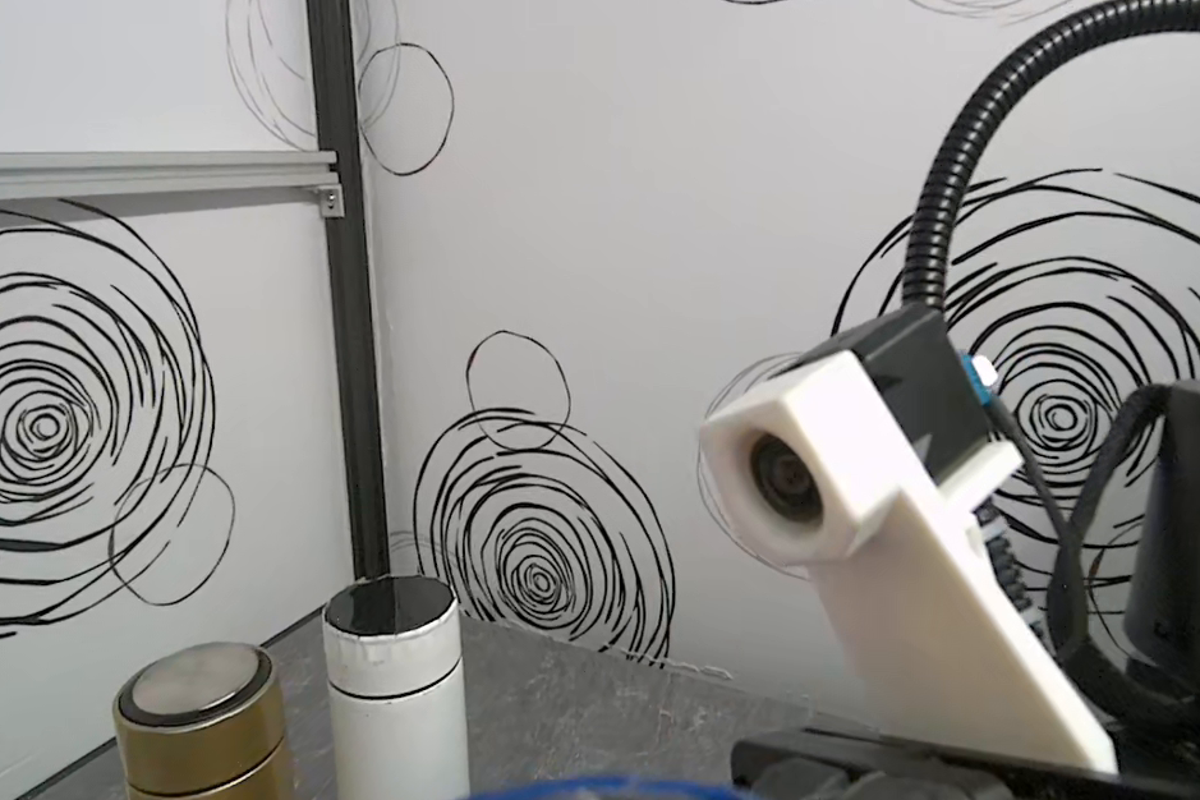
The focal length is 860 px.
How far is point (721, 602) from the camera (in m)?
0.80
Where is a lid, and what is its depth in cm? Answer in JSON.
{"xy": [197, 708], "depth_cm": 34.3}
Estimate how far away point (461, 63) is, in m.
0.80
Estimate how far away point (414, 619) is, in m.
0.40
